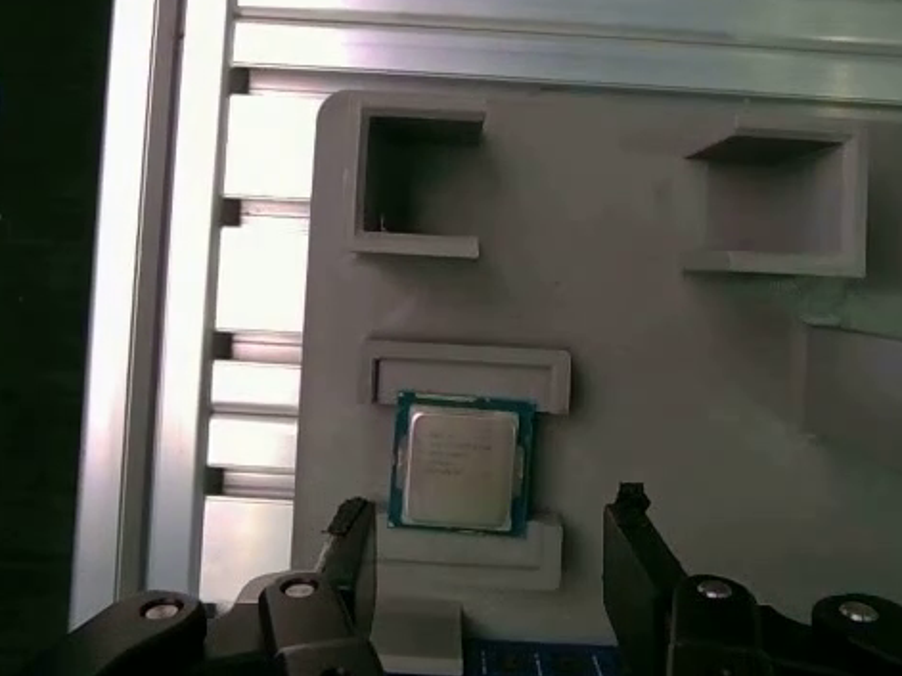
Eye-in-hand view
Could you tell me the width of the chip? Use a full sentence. To grasp the chip, the gripper must open about 3.7cm.
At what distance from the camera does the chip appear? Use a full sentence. The distance from the camera to the chip is 20.5cm.
